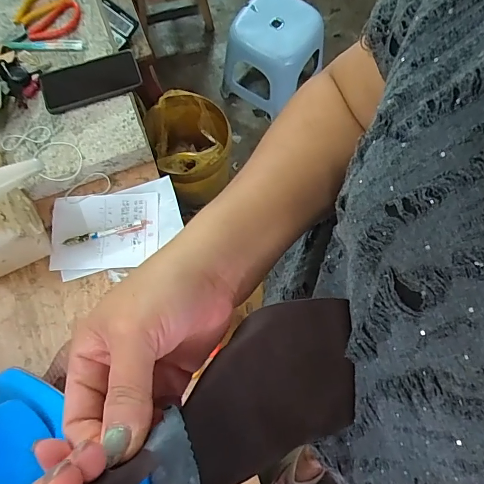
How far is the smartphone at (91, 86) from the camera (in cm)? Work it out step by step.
Edge pixels: (42, 96), (139, 68)
True size across the view ~ 17.1 cm
Size in pixels = sqrt((139 - 42)**2 + (96 - 68)**2) = 101 px
Focal length ~ 400 px
Depth = focal length * true size / size in pixels = 400 * 17.1 / 101 = 67.7 cm
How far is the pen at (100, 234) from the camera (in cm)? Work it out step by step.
Edge pixels: (62, 244), (147, 224)
True size across the view ~ 14.5 cm
Size in pixels = sqrt((147 - 62)**2 + (244 - 224)**2) = 87 px
Depth = focal length * true size / size in pixels = 400 * 14.5 / 87 = 66.7 cm
